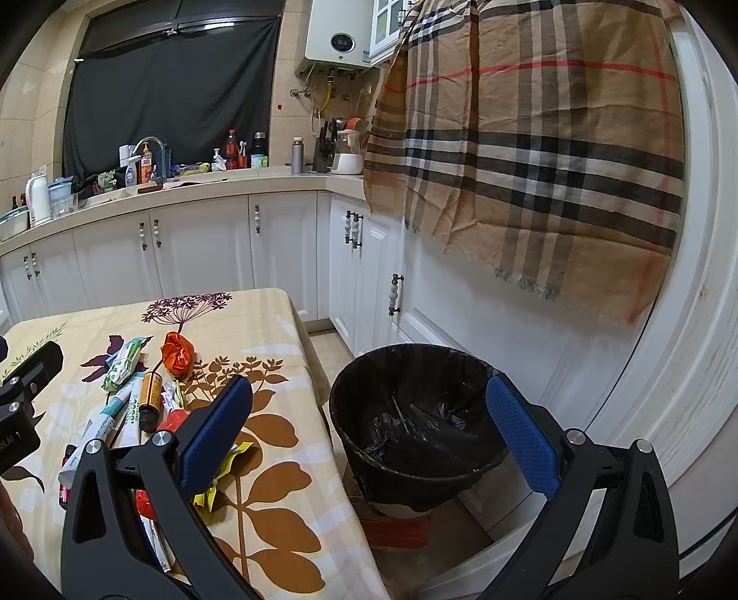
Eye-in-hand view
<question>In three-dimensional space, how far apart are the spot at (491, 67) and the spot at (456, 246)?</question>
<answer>Best guess: 30.6 cm.</answer>
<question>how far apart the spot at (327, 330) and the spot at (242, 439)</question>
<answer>About 127.7 cm, straight-line.</answer>
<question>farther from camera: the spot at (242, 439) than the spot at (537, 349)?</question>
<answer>Nope</answer>
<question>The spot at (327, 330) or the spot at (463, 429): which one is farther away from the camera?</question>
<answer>The spot at (327, 330) lies farther out.</answer>
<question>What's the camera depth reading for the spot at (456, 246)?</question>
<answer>Depth: 44.7 cm.</answer>
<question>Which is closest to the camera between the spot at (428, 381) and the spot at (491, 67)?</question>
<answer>It looks like the spot at (491, 67) is nearer.</answer>
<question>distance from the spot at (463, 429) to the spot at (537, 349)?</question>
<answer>They're about 19.4 cm apart.</answer>
